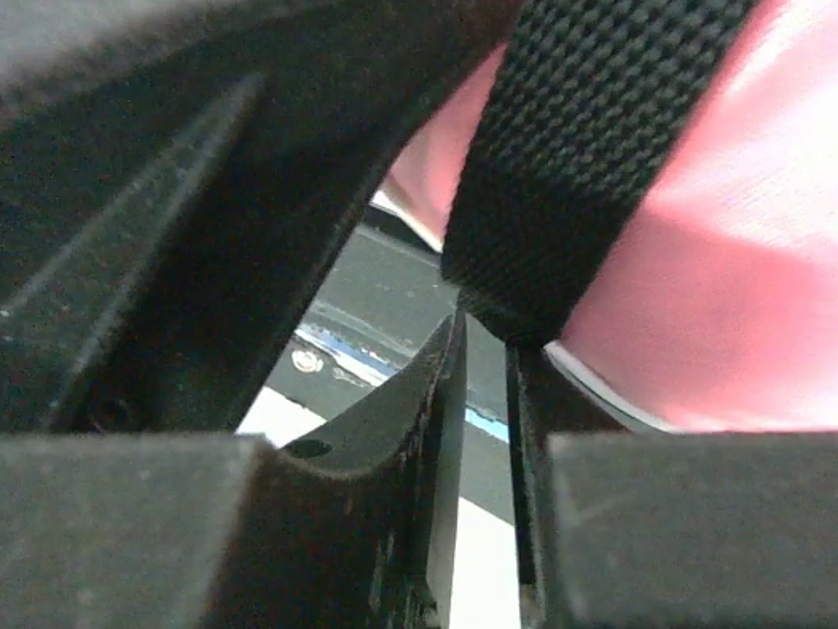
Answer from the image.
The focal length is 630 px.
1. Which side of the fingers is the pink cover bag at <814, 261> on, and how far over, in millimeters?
For the pink cover bag at <814, 261>: 48 mm right.
